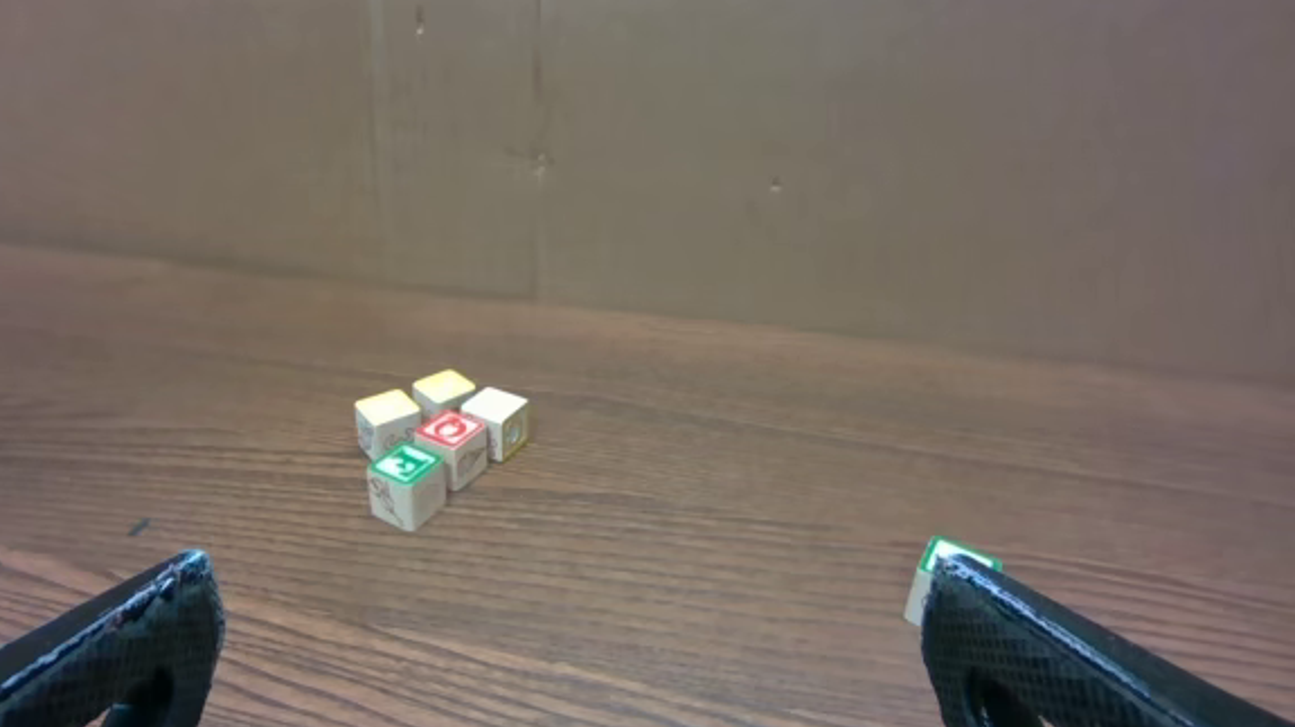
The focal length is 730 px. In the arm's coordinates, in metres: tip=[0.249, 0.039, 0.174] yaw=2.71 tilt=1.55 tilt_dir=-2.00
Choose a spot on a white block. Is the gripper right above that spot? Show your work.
White block: pixel (406, 473)
Spot straight below the gripper: below the picture
Offset right in the picture ~ -0.080 m
Offset up in the picture ~ 0.233 m
Picture right, in the arm's axes = (cos(yaw), sin(yaw)) = (cos(2.71), sin(2.71)) = (-0.908, 0.418)
Picture up, in the arm's axes = (-sin(yaw), cos(yaw)) = (-0.418, -0.908)
Move = offset right * picture right + offset up * picture up = -0.080 * (-0.908, 0.418) + 0.233 * (-0.418, -0.908) = (-0.025, -0.245) m
Goal = tip + move = (0.249, 0.039) + (-0.025, -0.245) = (0.224, -0.206) m
Length of the move = sqrt((-0.025)**2 + (-0.245)**2) = 0.246 m
Lined up (within 0.02 m)? 0.246 >= 0.02, so no
